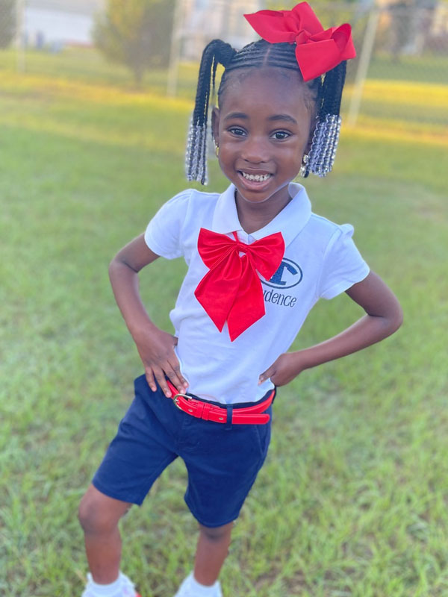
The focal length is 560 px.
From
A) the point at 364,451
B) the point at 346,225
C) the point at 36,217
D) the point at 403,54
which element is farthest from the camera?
the point at 403,54

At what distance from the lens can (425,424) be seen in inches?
104

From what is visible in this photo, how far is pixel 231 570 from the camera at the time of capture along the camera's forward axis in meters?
1.85

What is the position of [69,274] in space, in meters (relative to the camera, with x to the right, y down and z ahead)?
(-1.00, -0.16, 3.67)

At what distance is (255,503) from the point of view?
2.10m

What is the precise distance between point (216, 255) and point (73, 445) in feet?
4.43

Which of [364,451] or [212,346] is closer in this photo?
[212,346]

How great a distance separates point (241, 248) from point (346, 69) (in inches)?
18.5

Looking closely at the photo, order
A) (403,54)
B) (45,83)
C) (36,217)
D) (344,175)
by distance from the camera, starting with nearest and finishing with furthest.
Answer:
(36,217)
(344,175)
(45,83)
(403,54)

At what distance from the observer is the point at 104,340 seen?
3070 mm

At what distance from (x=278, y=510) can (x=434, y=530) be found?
0.57m

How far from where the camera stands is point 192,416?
4.59 feet

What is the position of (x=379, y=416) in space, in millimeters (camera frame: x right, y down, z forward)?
(738, 561, 2676)

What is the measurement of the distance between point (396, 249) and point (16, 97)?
755cm

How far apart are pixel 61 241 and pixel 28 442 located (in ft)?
7.04

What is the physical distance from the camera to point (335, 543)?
196cm

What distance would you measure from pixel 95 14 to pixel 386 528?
13626mm

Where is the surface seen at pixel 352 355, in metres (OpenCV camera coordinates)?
(0.71, 0.32, 3.15)

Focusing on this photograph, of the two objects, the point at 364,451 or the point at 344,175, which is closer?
the point at 364,451

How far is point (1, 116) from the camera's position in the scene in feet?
26.2

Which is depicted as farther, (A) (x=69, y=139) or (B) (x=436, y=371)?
(A) (x=69, y=139)

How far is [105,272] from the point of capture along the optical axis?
3750 mm

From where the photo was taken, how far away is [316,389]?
114 inches
